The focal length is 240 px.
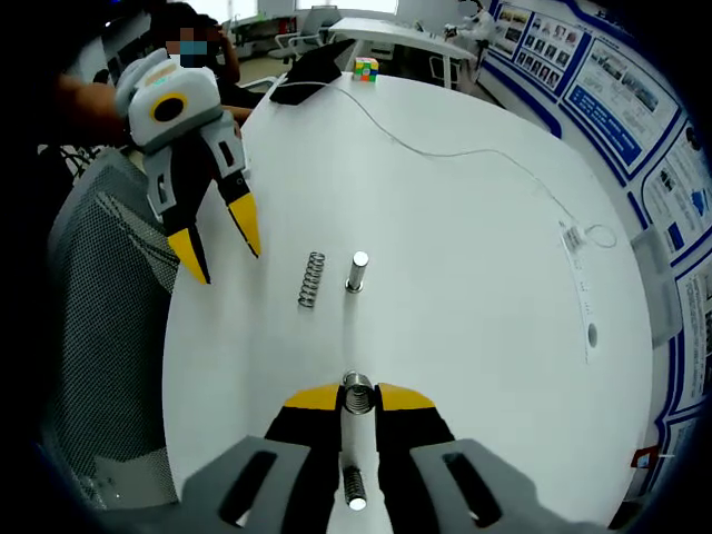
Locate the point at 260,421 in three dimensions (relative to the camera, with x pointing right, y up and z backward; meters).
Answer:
(-0.088, -0.131, -0.166)

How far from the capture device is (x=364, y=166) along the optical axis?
294 mm

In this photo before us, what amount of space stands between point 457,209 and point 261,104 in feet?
1.425

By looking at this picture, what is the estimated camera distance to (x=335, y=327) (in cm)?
20.8

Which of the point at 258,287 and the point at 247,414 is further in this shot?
the point at 258,287

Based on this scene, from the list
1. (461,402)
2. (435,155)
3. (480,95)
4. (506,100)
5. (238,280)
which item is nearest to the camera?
(461,402)

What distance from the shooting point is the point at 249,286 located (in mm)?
214

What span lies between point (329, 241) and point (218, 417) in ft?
0.699

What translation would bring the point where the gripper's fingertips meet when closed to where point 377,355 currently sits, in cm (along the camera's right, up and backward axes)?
(1.2, -1.1, -7.7)

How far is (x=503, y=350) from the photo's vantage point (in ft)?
0.698

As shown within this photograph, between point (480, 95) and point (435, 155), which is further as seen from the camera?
point (480, 95)

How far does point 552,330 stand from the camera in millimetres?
228

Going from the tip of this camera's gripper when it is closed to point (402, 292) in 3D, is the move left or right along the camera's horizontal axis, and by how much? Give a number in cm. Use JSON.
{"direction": "right", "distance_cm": 3.7}

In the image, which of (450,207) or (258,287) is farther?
(450,207)

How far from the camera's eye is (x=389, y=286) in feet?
0.752

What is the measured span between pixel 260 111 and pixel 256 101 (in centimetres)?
52.7

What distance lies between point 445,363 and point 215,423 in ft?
0.757

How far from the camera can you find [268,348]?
19.4cm

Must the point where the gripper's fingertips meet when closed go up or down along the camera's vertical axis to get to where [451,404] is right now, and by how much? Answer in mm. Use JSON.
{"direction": "down", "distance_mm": 63}

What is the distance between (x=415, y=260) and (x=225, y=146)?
213mm

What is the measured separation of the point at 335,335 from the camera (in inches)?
8.09

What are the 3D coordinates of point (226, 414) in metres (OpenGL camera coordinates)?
(-0.124, -0.130, -0.163)

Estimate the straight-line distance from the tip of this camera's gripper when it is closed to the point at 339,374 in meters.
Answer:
0.074

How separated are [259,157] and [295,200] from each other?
0.366 ft

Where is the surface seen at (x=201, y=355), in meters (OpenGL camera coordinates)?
(-0.154, -0.079, -0.181)

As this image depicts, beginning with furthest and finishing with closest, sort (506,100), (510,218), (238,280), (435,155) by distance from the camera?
(506,100) > (435,155) > (510,218) > (238,280)

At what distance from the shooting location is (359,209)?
0.263 m
